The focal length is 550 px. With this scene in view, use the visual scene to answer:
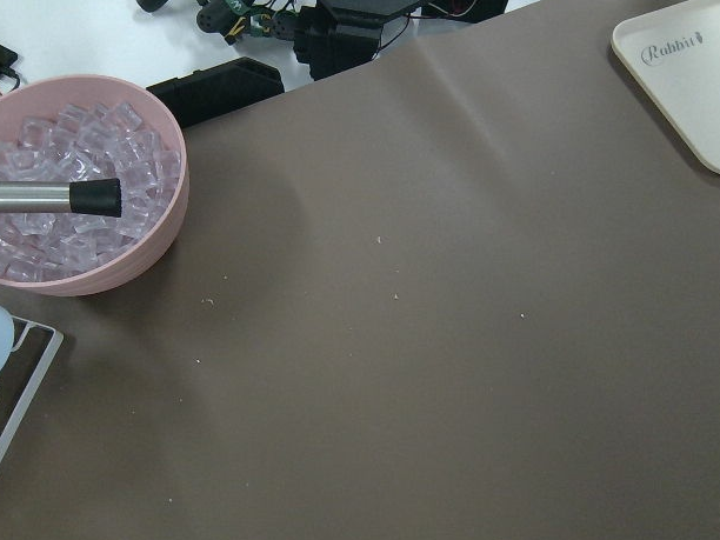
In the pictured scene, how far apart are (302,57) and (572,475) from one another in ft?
1.822

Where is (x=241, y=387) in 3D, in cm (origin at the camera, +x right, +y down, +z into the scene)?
(-10.0, 9.9, 46.2)

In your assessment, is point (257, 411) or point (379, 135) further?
point (379, 135)

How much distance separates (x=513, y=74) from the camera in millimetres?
608

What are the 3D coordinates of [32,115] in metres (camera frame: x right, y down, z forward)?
(-0.288, -0.136, 0.482)

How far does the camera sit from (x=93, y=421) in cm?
44.9

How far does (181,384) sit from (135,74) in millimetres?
469

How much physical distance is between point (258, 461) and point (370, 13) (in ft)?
1.594

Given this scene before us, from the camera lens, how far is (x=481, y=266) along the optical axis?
20.10 inches

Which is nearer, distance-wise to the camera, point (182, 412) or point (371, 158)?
point (182, 412)

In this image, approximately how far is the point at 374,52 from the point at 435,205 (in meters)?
0.224

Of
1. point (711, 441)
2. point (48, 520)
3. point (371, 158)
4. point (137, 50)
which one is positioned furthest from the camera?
point (137, 50)

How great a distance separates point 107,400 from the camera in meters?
0.456

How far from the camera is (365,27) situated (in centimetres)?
62.7

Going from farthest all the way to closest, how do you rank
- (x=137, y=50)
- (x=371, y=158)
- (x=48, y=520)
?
(x=137, y=50) > (x=371, y=158) > (x=48, y=520)

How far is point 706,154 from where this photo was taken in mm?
562

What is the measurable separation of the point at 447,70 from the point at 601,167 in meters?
0.197

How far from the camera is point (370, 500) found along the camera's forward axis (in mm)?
426

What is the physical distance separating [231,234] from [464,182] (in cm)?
23.4

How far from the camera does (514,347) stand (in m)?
0.478

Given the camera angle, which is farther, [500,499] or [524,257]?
[524,257]

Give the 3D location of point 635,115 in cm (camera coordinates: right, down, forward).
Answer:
(29.5, -16.5, 58.6)

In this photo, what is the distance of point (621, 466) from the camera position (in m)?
0.438
